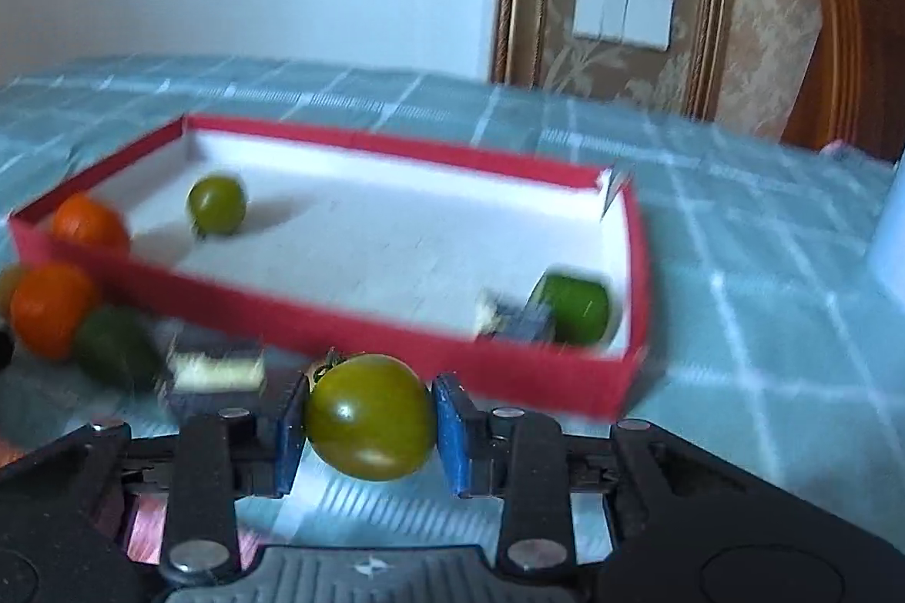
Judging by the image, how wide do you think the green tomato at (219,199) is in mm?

33 millimetres

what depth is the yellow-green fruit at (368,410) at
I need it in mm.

117 millimetres

